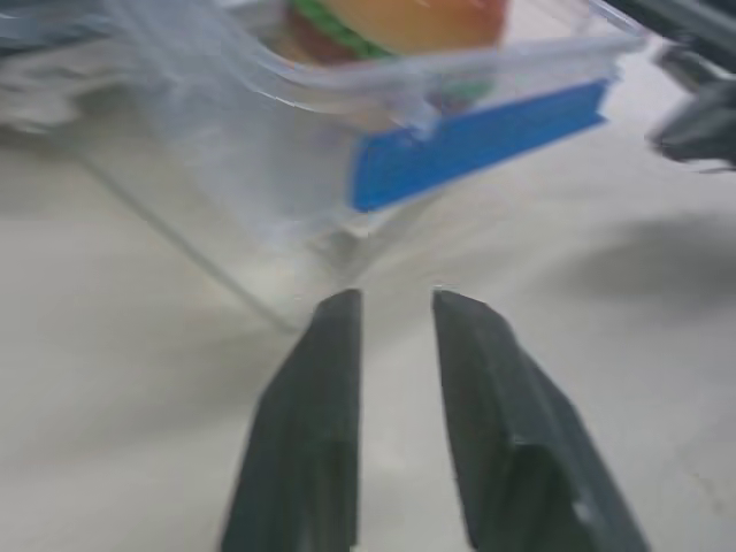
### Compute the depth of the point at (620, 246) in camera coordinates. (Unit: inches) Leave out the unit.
10.0

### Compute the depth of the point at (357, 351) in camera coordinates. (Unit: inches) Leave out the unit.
2.9

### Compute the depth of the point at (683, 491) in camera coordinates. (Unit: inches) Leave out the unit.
6.9

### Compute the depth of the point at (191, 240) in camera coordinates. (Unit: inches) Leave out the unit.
7.1

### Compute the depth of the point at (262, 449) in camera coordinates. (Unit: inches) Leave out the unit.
2.4

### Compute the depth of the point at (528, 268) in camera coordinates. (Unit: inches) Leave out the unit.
8.8

